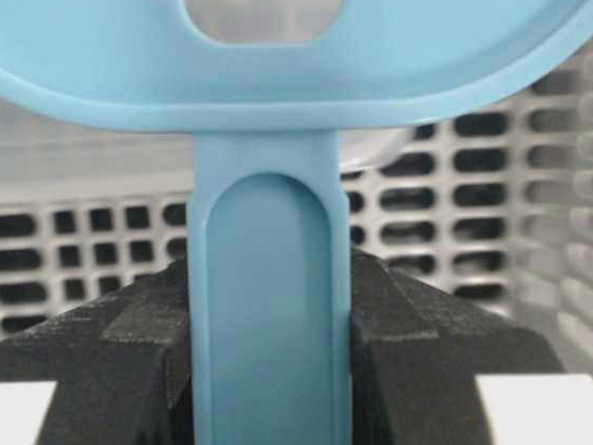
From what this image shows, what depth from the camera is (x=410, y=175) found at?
0.27 meters

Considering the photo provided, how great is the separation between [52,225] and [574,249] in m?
0.20

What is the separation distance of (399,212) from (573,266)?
0.07 meters

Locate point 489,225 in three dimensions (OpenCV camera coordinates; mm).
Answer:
(79, 1, 278)

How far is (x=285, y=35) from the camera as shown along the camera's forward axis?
0.640ft

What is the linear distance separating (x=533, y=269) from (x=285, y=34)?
0.15 m

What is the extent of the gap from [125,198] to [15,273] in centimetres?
5.4

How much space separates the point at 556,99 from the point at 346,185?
0.09 metres

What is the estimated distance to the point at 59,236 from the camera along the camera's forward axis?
0.26m

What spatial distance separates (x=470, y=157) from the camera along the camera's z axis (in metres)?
0.27

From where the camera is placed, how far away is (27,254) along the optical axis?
27.3 cm

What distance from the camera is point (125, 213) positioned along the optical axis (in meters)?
0.27

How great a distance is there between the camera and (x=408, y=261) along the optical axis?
0.28m

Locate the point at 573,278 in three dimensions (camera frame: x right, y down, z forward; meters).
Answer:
(0.104, 0.021, 0.256)

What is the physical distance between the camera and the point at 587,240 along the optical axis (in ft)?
0.81

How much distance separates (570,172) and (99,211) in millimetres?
181

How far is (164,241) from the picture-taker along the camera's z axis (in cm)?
26.6

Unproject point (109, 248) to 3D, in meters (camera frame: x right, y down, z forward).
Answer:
(-0.075, 0.010, 0.271)
